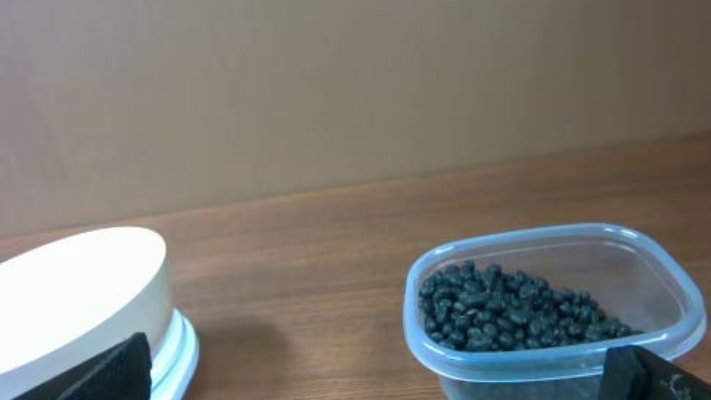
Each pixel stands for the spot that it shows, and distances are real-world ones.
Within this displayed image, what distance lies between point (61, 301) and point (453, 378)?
1.084 feet

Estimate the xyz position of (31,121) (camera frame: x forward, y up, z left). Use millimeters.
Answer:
(652, 104, 427)

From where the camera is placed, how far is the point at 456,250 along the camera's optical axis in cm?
32.6

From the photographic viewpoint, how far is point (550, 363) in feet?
0.73

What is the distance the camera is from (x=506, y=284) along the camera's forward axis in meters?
0.30

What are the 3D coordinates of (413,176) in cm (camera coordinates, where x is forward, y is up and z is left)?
(62.3, 3.1, -7.7)

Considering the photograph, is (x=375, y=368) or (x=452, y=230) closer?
(x=375, y=368)

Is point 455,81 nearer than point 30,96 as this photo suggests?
Yes

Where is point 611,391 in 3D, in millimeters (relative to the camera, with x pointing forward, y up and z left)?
(92, -38, -51)

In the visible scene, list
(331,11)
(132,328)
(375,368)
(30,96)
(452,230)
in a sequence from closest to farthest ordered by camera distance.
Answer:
(132,328), (375,368), (452,230), (331,11), (30,96)

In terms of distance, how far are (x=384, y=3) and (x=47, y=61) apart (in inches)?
16.72

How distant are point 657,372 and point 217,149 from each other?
0.62 metres

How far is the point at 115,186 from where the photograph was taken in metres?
0.69

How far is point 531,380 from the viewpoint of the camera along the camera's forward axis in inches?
8.89

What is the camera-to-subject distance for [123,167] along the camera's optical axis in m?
0.67

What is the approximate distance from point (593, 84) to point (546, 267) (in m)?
0.34

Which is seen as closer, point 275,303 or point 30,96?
point 275,303

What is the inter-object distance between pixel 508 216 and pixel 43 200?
25.26 inches

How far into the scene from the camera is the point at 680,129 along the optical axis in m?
0.57

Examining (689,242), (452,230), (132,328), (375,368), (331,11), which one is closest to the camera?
(132,328)

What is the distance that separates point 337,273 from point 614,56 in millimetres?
408

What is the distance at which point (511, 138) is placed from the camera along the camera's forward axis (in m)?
0.60

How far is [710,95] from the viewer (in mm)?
547
